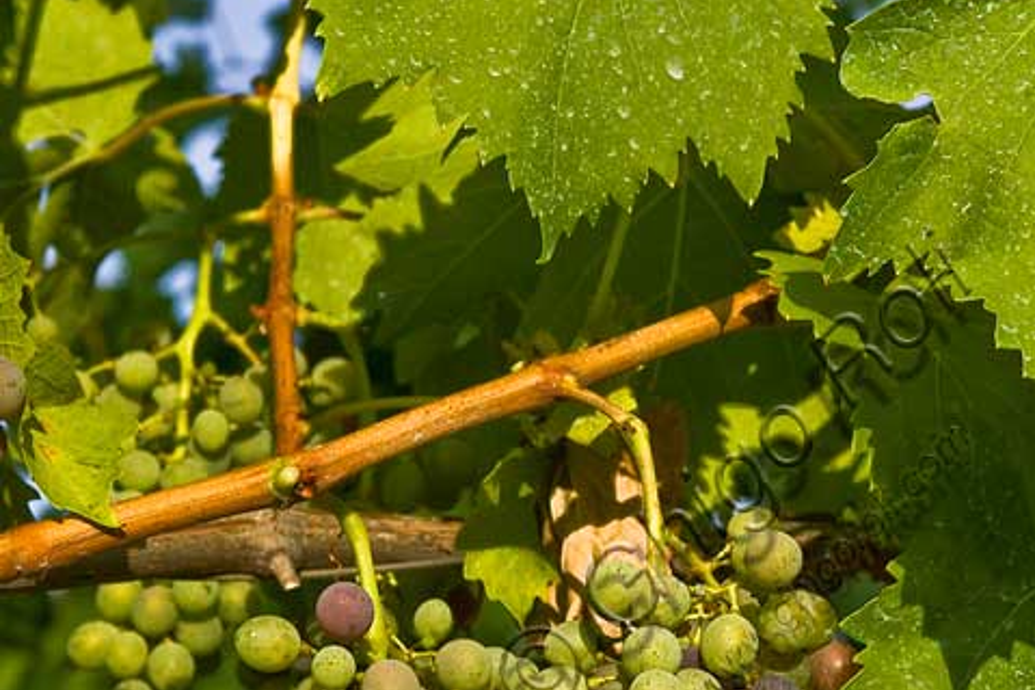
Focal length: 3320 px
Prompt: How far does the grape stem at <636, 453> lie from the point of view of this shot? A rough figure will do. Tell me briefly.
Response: Estimated at 81 centimetres.

